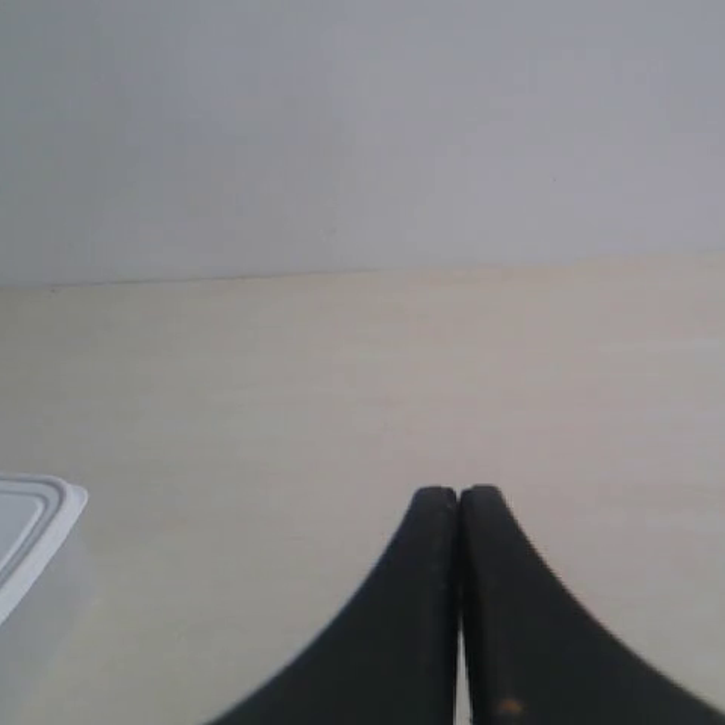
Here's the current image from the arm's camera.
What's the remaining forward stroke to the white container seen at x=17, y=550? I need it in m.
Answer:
0.174 m.
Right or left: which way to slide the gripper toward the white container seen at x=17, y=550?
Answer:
I'm going with left.
